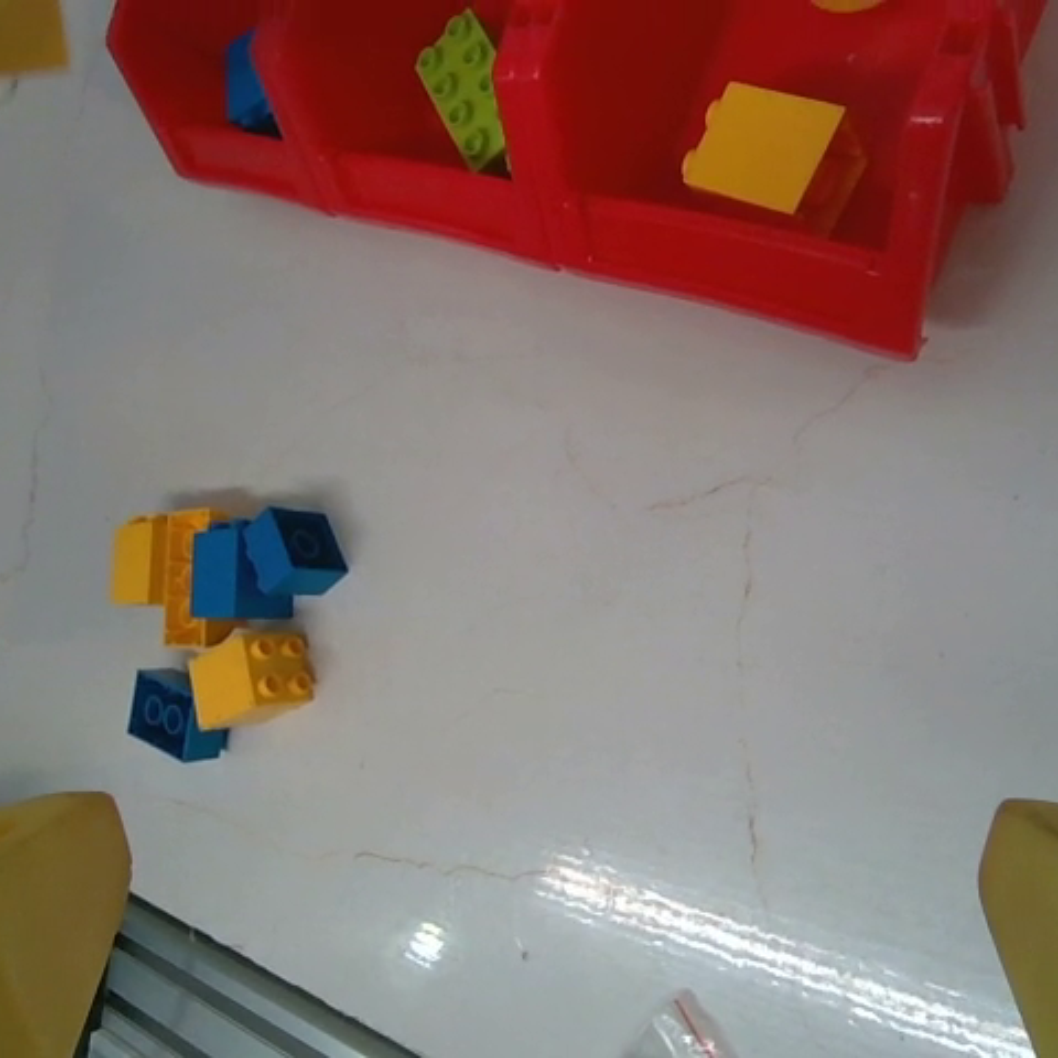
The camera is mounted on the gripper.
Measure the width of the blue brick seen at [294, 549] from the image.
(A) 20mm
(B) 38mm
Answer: (B) 38mm
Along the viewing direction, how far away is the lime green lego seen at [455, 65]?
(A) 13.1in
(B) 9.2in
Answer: (A) 13.1in
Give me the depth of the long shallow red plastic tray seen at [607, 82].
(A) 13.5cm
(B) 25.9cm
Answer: (B) 25.9cm
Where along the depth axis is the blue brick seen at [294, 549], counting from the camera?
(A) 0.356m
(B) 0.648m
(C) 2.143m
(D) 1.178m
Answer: (A) 0.356m
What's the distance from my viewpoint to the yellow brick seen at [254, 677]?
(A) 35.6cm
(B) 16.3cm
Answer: (A) 35.6cm
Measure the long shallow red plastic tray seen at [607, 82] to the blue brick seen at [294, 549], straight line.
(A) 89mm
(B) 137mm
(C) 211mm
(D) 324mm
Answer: (C) 211mm
